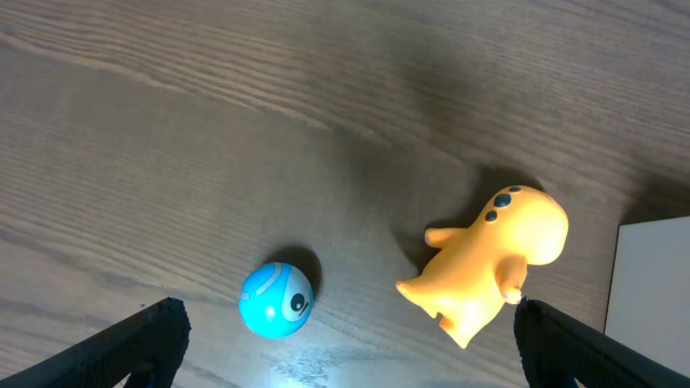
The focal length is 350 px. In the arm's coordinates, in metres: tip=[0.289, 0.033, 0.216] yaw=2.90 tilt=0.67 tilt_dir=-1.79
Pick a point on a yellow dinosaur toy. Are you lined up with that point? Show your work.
Yellow dinosaur toy: pixel (470, 279)
Going straight down, the gripper lands at: (350, 285)
Error right in the picture ≈ 0.088 m
Error up in the picture ≈ 0.006 m
Picture right, in the arm's axes = (cos(yaw), sin(yaw)) = (cos(2.90), sin(2.90)) = (-0.971, 0.239)
Picture up, in the arm's axes = (-sin(yaw), cos(yaw)) = (-0.239, -0.971)
Move = error right · picture right + error up · picture up = 0.088 · (-0.971, 0.239) + 0.006 · (-0.239, -0.971) = (-0.087, 0.015) m
Target = tip + move = (0.289, 0.033) + (-0.087, 0.015) = (0.202, 0.048) m
Length of the move = √((-0.087)² + 0.015²) = 0.088 m
Lined up (within 0.02 m)? 0.088 ≥ 0.02, so no
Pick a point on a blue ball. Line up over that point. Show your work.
Blue ball: pixel (276, 298)
Going straight down, the gripper lands at: (350, 285)
Error right in the picture ≈ -0.055 m
Error up in the picture ≈ -0.007 m
Picture right, in the arm's axes = (cos(yaw), sin(yaw)) = (cos(2.90), sin(2.90)) = (-0.971, 0.239)
Picture up, in the arm's axes = (-sin(yaw), cos(yaw)) = (-0.239, -0.971)
Move = error right · picture right + error up · picture up = -0.055 · (-0.971, 0.239) + (-0.007) · (-0.239, -0.971) = (0.055, -0.006) m
Target = tip + move = (0.289, 0.033) + (0.055, -0.006) = (0.344, 0.027) m
Length of the move = √(0.055² + (-0.006)²) = 0.055 m
Lined up to begin with (within 0.02 m)? 0.055 ≥ 0.02, so no
